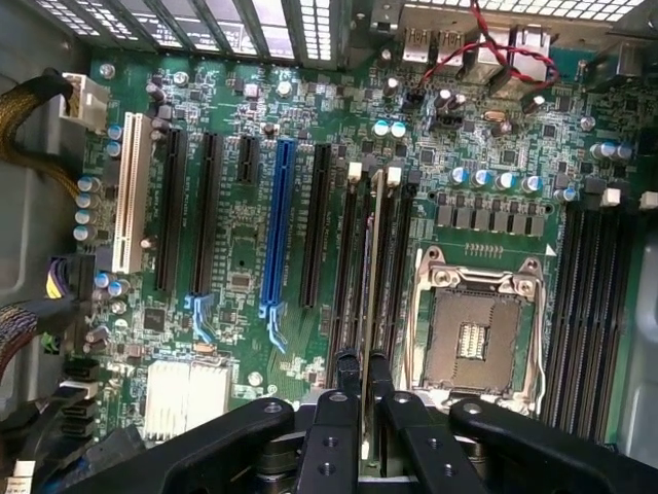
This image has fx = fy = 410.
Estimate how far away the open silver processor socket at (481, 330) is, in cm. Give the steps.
Actual span ≈ 7.7 cm
Endpoints: (407, 322), (542, 338)
Apparent span = √((542 - 407)² + (338 - 322)²) = 136 px
Depth = focal length × actual span / apparent span = 410 × 7.7 / 136 = 23.2 cm
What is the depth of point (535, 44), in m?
0.193
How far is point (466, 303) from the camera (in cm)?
22.7
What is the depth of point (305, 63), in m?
0.219
